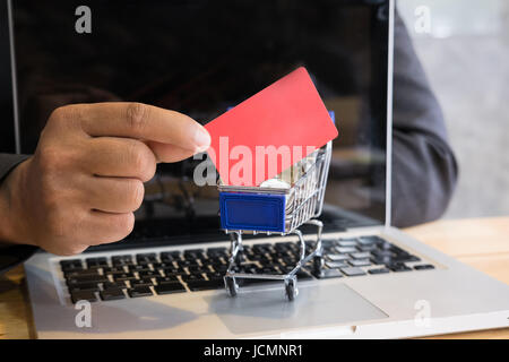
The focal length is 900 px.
> The blank red card located at (269,131): how long? Tell me briefly.
Best guess, 7.4 centimetres.
> The laptop trackpad — real length? Tell me briefly.
Maybe 10.6 centimetres.
> If you measured the keyboard key located at (86,279) with a tape, what would you get along its longest side? Tell me briefly.
I make the keyboard key located at (86,279) about 2.7 centimetres.
> Please estimate how far the keyboard key located at (86,279) lies from the blank red card located at (269,131). Tell me briefly.
17.1 centimetres or so.
